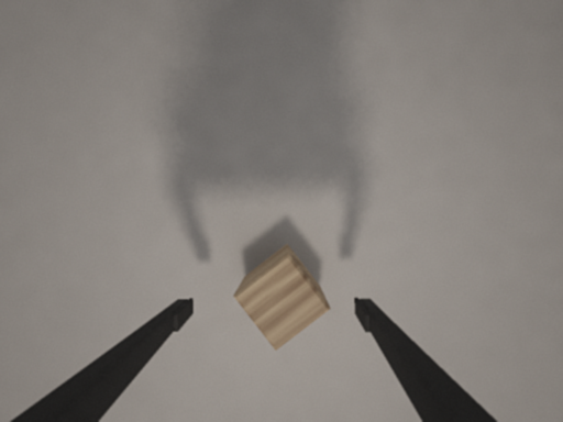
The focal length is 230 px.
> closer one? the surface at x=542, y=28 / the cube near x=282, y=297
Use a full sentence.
The surface at x=542, y=28 and the cube near x=282, y=297 differ in depth, and the closer of them is the cube near x=282, y=297.
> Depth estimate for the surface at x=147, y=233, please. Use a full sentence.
Along the camera's viewing axis, the surface at x=147, y=233 is 0.162 m out.
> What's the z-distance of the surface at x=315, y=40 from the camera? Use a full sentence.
The camera is separated from the surface at x=315, y=40 by 0.159 m.
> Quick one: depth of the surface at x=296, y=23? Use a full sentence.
Looking through the camera, the surface at x=296, y=23 is about 0.159 m away.
